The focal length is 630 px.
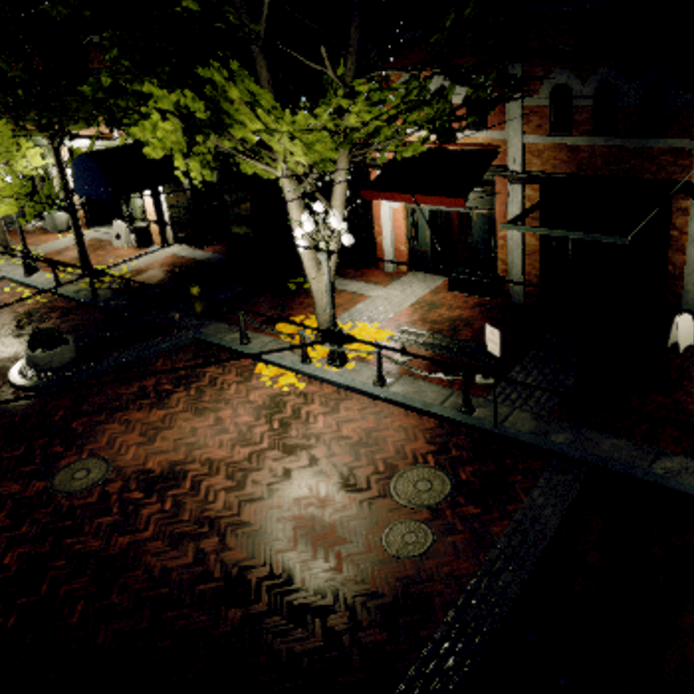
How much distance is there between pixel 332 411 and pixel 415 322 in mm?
3936

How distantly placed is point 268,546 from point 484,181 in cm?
1053

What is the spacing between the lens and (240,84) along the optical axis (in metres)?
10.9

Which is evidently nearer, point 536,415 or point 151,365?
point 536,415

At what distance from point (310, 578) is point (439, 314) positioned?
27.1 ft

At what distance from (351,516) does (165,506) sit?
10.2 ft

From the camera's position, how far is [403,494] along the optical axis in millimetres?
10480

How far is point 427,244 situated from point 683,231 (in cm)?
700

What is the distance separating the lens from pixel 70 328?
17.9m

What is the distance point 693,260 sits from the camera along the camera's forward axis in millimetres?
12831

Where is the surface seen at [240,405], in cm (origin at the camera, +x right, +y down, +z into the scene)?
(-214, 112, 1339)

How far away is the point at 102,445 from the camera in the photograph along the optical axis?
1268 centimetres

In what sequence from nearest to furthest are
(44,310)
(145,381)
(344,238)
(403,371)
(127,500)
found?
(127,500), (344,238), (403,371), (145,381), (44,310)

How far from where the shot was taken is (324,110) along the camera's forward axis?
1105 centimetres

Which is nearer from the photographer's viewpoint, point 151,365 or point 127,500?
point 127,500

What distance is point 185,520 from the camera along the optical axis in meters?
10.6

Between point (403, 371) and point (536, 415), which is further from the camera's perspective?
point (403, 371)

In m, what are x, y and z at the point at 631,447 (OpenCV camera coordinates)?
(4.73, 1.61, 10.63)

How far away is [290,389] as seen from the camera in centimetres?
1373

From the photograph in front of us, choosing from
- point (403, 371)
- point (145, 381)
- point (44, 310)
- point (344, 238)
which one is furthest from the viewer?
point (44, 310)

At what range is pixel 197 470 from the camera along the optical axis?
11.7 m

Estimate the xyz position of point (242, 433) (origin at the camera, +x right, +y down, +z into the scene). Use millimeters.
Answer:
(-1948, 1561, 12507)

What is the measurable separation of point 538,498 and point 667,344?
18.1 ft
